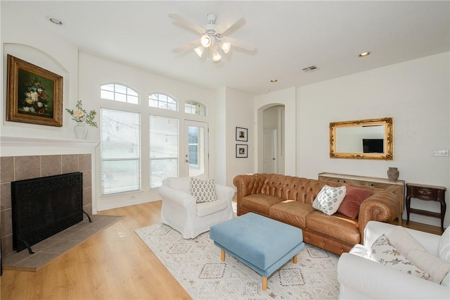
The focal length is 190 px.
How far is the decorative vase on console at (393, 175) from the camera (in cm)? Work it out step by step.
Edges: (393, 167), (393, 181)
Real size ≈ 27.0 cm
Size in the image = 181 - 167 = 14 px
Distance = focal length · real size / size in the image = 190 · 27.0 / 14 = 366.4 cm
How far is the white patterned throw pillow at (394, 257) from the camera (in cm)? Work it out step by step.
Edges: (380, 235), (428, 280)
Real size ≈ 41.5 cm
Size in the image = √((428 - 380)² + (280 - 235)²) = 66 px
Distance = focal length · real size / size in the image = 190 · 41.5 / 66 = 119.5 cm
